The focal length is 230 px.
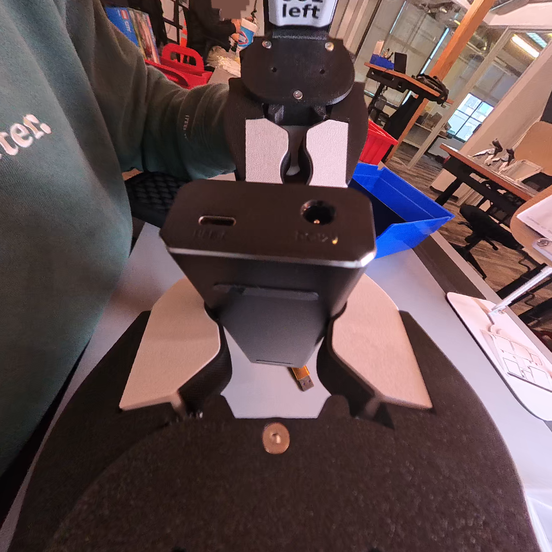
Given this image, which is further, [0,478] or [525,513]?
[0,478]

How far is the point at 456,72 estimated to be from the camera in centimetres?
458.8

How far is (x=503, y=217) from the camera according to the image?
8.047 ft

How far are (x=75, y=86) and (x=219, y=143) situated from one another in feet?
0.43

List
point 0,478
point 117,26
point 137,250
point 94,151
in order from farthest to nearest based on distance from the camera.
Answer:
point 117,26, point 137,250, point 94,151, point 0,478

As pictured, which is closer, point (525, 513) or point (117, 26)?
point (525, 513)

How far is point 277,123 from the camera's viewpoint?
15.5cm

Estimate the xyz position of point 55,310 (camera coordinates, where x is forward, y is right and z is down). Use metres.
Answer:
(0.169, -0.161, 0.025)

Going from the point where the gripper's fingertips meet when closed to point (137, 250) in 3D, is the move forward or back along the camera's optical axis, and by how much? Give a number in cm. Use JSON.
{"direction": "forward", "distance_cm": 13.8}

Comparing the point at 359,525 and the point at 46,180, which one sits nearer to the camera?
the point at 359,525

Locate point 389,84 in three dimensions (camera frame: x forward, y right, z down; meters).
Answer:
(2.846, 1.397, -2.358)

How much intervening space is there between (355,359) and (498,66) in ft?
22.94

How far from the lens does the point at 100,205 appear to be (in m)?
0.22

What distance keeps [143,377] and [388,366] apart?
0.07 m

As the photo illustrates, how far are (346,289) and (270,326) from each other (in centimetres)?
3.8

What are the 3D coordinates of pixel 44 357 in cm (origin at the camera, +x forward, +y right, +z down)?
(16.1, -16.1, 5.7)

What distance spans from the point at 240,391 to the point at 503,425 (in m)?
0.34

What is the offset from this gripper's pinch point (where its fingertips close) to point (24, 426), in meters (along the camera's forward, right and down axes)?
(0.005, -0.162, 0.105)

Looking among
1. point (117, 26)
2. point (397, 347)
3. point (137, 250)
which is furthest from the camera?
point (117, 26)

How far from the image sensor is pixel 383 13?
479.9 centimetres

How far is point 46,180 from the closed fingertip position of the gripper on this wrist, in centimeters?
17.1

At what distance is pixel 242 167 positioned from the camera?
13.8 cm

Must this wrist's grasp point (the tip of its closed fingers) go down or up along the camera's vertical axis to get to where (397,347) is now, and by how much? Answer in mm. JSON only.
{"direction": "down", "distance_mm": 31}

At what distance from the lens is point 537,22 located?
135.20 inches

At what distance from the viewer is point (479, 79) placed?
4224 millimetres

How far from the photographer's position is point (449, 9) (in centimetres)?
441.4

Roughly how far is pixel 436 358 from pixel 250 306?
6.0cm
